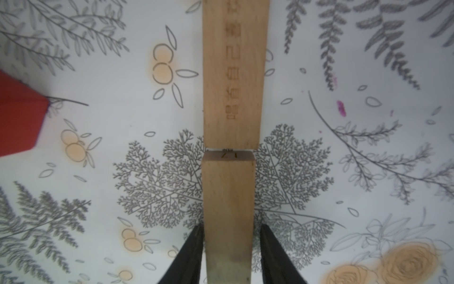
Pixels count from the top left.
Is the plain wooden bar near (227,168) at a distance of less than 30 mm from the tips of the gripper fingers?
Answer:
No
